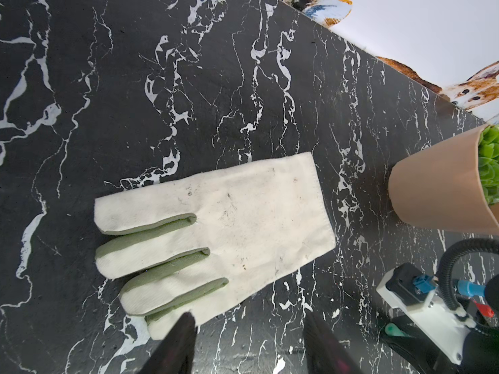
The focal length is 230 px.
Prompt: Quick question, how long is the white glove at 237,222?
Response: 10.1 inches

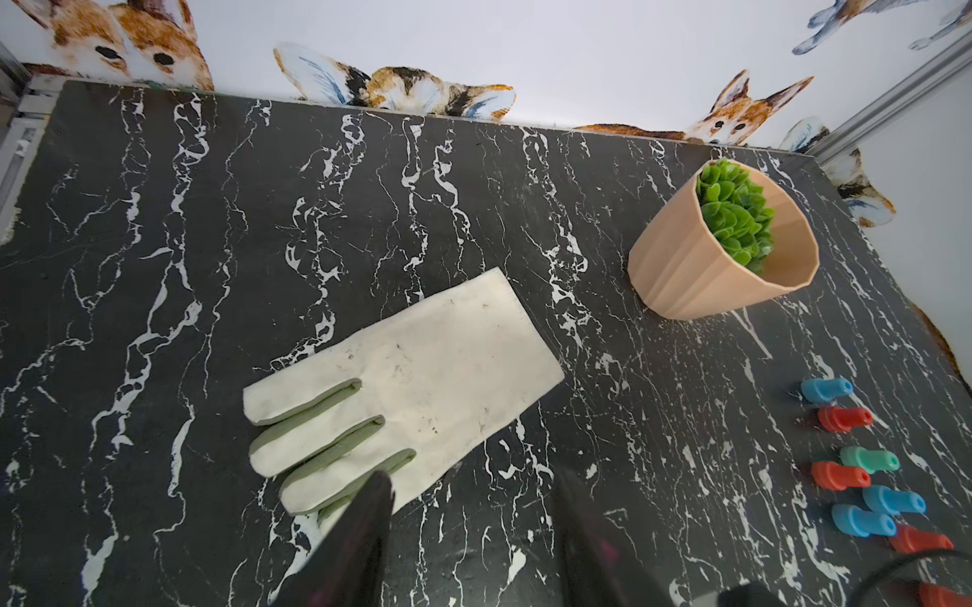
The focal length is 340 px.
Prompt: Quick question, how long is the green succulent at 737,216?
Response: 3.8 inches

